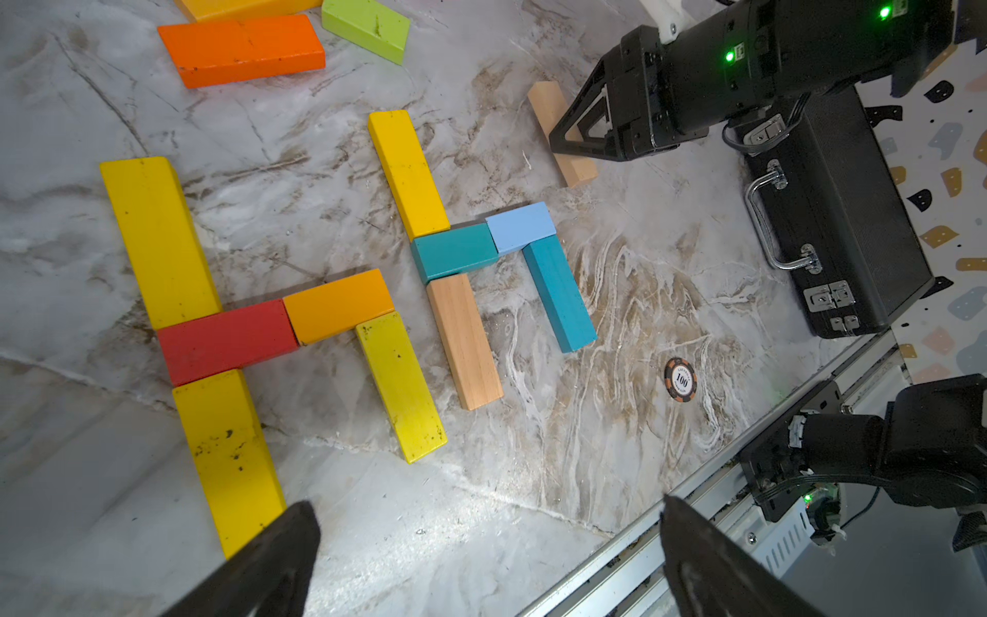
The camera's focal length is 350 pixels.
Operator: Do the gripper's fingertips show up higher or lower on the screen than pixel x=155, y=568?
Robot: The gripper's fingertips are higher in the 2D image.
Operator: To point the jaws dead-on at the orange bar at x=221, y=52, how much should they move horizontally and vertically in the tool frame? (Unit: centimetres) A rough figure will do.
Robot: The alignment correction needed for the orange bar at x=221, y=52 in gripper coordinates is 17 cm left and 13 cm up.
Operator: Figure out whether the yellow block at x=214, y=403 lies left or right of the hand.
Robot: My answer: left.
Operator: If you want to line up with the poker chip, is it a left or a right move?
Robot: I'd say right.
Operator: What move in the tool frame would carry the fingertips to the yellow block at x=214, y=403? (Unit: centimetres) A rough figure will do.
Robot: It's 15 cm left, 3 cm down and 8 cm forward in the gripper's frame.
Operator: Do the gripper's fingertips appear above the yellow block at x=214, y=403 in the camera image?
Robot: No.
